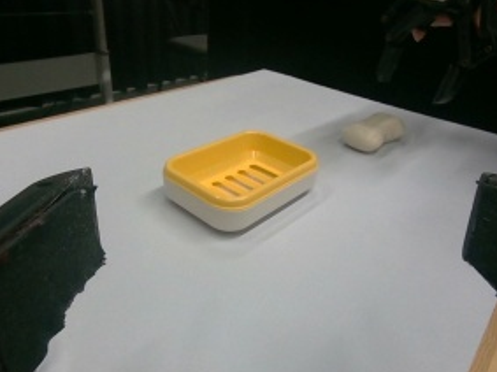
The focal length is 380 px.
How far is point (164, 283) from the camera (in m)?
0.258
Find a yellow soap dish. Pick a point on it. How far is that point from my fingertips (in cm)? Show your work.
Where the fingertips would meet: pixel (278, 197), depth ≈ 11.4 cm
Yellow soap dish: pixel (234, 178), depth ≈ 36.7 cm
Ahead = object depth − fingertip depth = 36.7 − 11.4 = 25.3 cm
Right of the fingertips ≈ -2.1 cm
Down from the fingertips ≈ -0.2 cm
Total distance = √(ahead² + right² + down²) = √(25.3² + (-2.1)² + (-0.2)²) = 25.4 cm
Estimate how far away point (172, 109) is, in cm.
55.2
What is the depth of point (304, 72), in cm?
105.0
